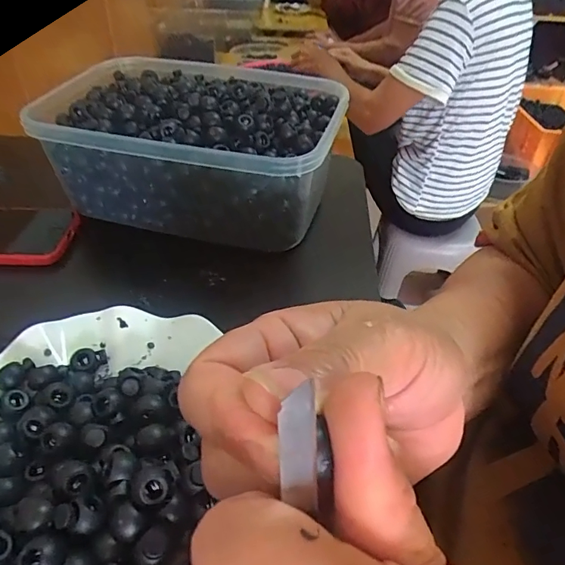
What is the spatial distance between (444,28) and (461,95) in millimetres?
127

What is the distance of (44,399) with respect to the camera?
0.764ft

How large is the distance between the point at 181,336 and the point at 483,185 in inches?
39.84

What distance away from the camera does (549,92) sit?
6.715 ft

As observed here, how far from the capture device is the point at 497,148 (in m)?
1.053

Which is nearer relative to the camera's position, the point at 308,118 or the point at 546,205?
the point at 546,205

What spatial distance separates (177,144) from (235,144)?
47 mm

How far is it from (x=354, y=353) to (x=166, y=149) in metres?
0.239

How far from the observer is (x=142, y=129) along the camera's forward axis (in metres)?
0.347

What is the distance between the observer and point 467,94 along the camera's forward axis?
0.901m

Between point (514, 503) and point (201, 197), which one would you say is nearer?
point (514, 503)

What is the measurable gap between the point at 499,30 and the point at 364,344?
0.960 m

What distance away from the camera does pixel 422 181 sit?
104.5 centimetres

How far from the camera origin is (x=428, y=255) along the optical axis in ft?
3.680

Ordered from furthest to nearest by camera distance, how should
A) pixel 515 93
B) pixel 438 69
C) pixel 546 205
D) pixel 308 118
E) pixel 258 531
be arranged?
1. pixel 515 93
2. pixel 438 69
3. pixel 308 118
4. pixel 546 205
5. pixel 258 531

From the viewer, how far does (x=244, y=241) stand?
1.239 feet

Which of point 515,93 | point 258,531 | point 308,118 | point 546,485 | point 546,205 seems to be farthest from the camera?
point 515,93

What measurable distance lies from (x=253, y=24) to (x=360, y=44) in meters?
0.799

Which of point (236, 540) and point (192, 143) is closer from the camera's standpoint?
point (236, 540)

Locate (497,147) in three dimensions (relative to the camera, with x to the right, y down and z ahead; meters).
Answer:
(0.487, -0.306, 1.047)

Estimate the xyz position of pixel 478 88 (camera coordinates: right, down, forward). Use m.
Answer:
(0.386, -0.381, 0.907)

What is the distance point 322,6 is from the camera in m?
2.281

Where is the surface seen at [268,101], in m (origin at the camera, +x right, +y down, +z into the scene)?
(-0.011, -0.140, 0.357)
